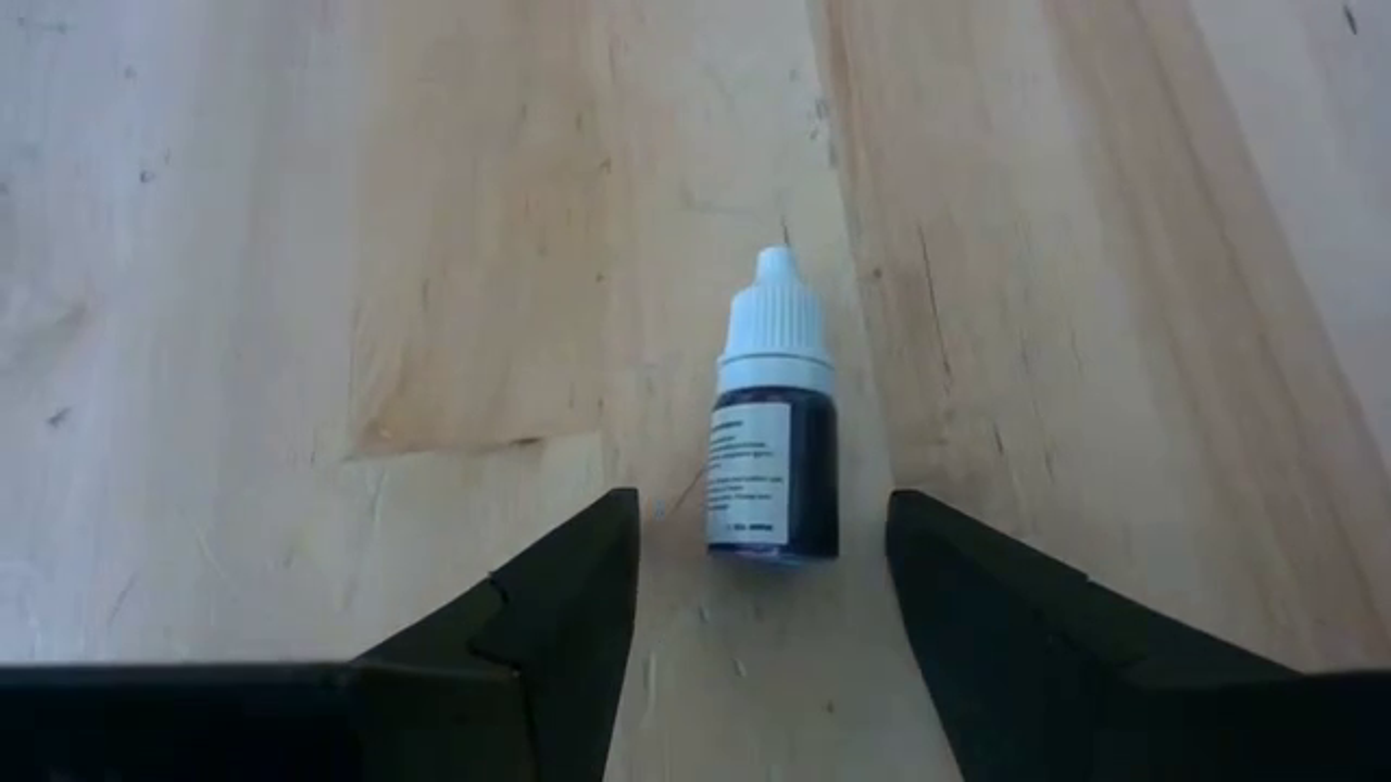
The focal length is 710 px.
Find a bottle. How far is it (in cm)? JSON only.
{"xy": [770, 459], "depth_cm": 9.0}
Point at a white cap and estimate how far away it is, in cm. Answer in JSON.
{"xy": [774, 350], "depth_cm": 9.4}
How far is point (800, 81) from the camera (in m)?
0.121
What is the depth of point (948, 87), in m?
0.119
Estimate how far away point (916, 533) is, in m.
0.095
